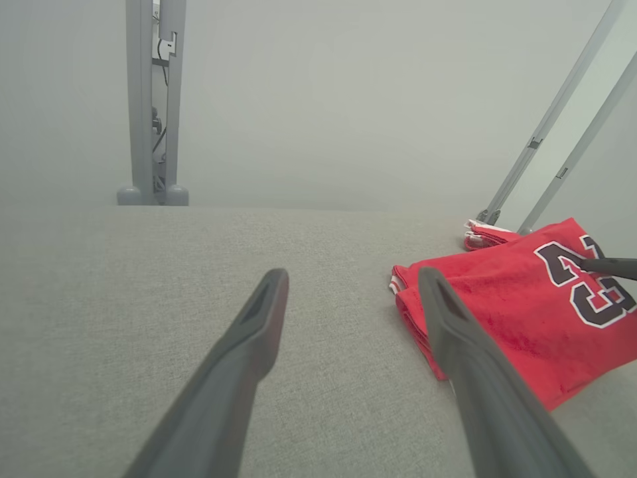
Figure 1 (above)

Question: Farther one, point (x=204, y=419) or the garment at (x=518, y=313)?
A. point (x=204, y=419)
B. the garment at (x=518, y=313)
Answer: B

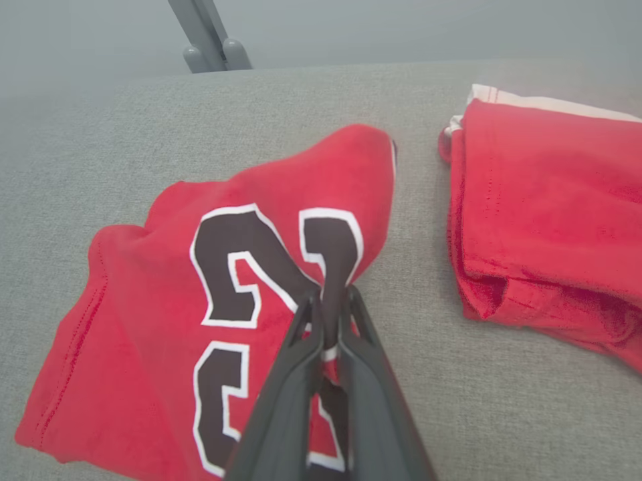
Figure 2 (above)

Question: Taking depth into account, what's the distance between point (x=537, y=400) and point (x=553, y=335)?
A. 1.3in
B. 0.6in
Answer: A

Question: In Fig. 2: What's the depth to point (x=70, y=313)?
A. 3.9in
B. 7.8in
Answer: B

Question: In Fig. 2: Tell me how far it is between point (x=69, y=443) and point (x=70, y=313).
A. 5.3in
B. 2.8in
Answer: B

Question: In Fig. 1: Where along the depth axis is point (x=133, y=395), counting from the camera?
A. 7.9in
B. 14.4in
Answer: A

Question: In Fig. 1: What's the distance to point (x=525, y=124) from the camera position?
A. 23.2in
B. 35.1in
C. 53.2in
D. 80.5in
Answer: B

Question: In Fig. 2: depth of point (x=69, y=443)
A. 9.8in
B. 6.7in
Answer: B

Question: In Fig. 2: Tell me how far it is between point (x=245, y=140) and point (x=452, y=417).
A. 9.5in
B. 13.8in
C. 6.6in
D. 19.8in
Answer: A

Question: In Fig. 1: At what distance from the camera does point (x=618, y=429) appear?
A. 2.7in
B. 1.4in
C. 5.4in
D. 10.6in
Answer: D

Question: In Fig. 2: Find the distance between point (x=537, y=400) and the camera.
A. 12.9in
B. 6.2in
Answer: B

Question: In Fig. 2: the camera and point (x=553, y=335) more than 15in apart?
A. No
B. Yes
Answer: A

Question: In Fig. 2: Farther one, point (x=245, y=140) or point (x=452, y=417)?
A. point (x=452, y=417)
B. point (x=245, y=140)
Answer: B

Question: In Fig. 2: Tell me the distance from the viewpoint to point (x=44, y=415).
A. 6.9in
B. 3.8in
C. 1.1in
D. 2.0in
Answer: A

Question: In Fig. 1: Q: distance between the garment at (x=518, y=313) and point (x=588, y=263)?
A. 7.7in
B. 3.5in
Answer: B

